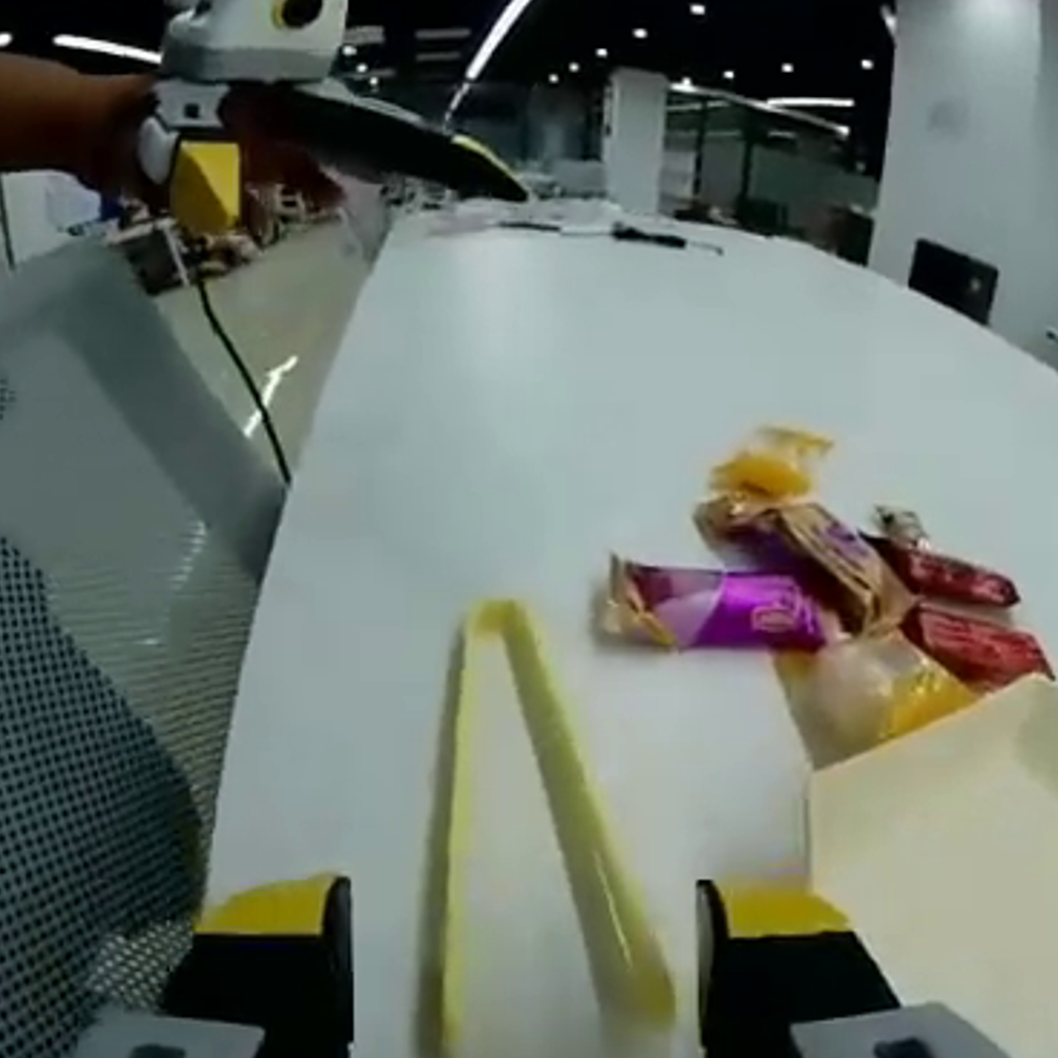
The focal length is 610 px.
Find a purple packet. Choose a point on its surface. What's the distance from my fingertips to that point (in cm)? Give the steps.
Where the fingertips would meet: pixel (577, 863), depth ~ 12.8 cm
Purple packet: pixel (662, 605), depth ~ 19.9 cm
Forward = object depth - fingertip depth = 19.9 - 12.8 = 7.1 cm
Right of the fingertips ~ 3.4 cm
Down from the fingertips ~ -5.9 cm
Distance = sqrt(forward**2 + right**2 + down**2) = sqrt(7.1**2 + 3.4**2 + (-5.9)**2) = 9.8 cm
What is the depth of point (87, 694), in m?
0.159
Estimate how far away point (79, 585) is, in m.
0.171
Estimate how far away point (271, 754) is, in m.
0.166
